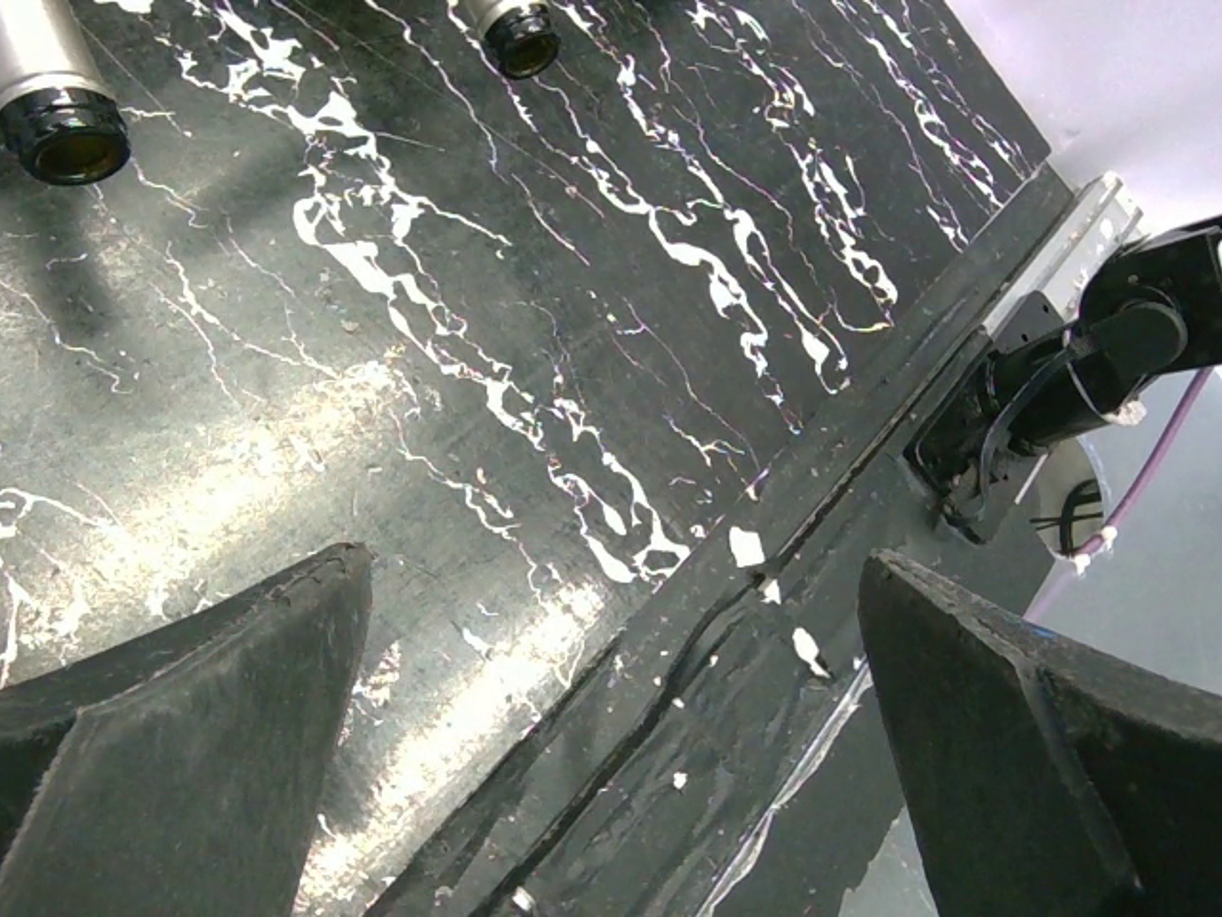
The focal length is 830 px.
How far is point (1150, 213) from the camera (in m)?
0.66
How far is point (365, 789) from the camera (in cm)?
27.9
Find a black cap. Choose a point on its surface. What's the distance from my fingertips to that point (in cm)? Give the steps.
Where the fingertips would meet: pixel (611, 565), depth ≈ 14.9 cm
Black cap: pixel (63, 128), depth ≈ 20.9 cm
Forward = object depth − fingertip depth = 20.9 − 14.9 = 6.0 cm
Right of the fingertips ≈ -14.1 cm
Down from the fingertips ≈ -10.4 cm
Total distance = √(forward² + right² + down²) = √(6.0² + (-14.1)² + (-10.4)²) = 18.5 cm
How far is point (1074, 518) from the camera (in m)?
0.51
